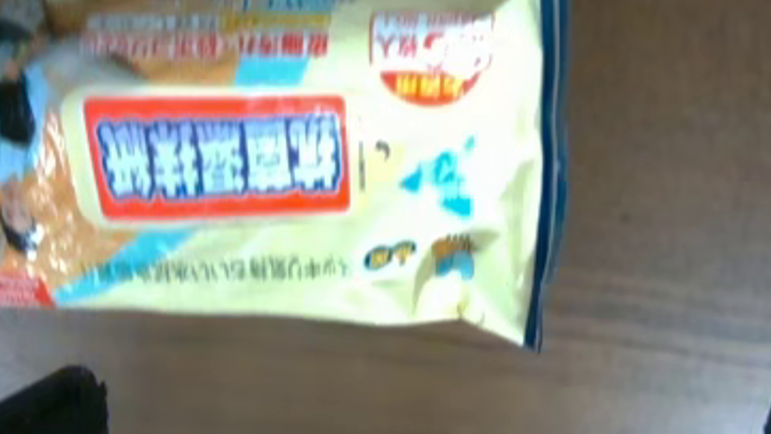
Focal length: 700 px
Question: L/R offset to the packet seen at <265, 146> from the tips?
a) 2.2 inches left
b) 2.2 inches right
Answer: a

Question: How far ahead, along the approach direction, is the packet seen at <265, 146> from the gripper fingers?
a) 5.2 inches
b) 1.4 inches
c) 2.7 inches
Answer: a

